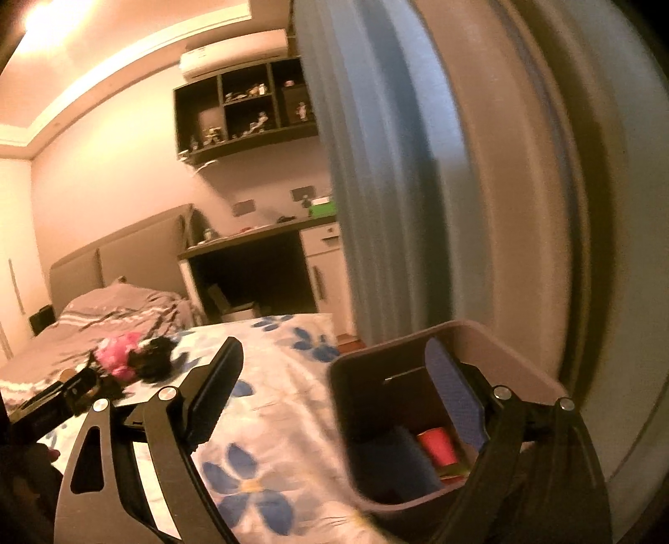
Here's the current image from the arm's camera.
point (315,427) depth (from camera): 248 millimetres
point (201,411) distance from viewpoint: 65 millimetres
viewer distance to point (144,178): 1525 millimetres
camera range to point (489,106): 264 millimetres
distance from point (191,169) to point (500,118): 1957 millimetres
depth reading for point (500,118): 255 millimetres
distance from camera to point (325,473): 189 millimetres
